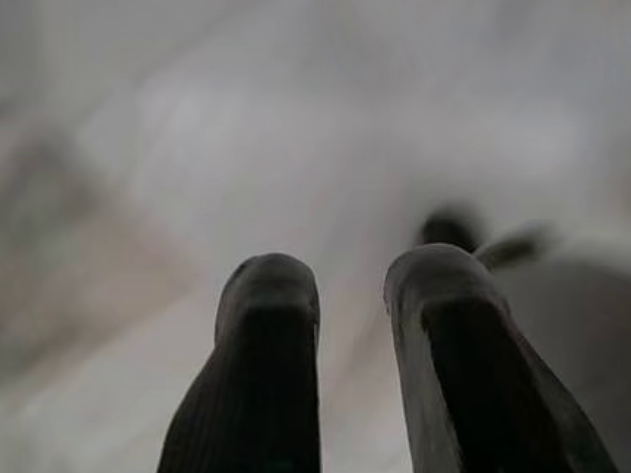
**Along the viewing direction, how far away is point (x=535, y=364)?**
Roughly 6.5 cm

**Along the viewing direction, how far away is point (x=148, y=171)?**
Roughly 64.4 cm

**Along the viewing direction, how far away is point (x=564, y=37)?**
Roughly 57.8 cm

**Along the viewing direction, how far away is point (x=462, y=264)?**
Roughly 8.7 cm

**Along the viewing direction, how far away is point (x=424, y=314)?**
Roughly 7.4 cm

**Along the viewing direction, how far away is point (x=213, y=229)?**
Roughly 63.8 cm

